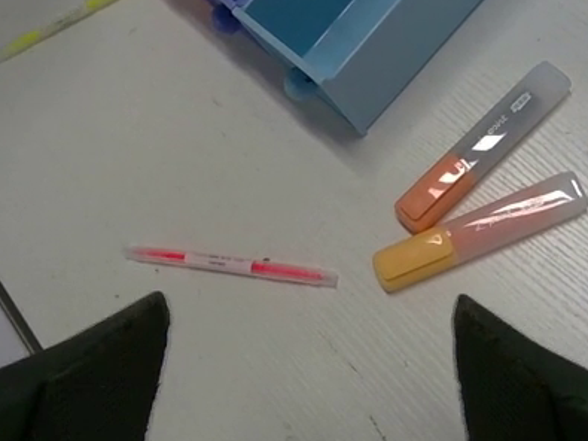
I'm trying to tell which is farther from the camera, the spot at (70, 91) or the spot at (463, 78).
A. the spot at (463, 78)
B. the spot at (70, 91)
B. the spot at (70, 91)
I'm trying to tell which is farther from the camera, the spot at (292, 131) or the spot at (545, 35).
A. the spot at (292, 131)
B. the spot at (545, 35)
A. the spot at (292, 131)
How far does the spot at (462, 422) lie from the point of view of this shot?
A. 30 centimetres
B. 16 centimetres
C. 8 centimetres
A. 30 centimetres
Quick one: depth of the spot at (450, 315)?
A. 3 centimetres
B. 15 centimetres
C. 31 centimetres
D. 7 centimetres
C. 31 centimetres
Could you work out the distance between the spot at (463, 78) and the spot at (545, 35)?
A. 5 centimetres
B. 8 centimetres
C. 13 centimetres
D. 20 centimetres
A. 5 centimetres
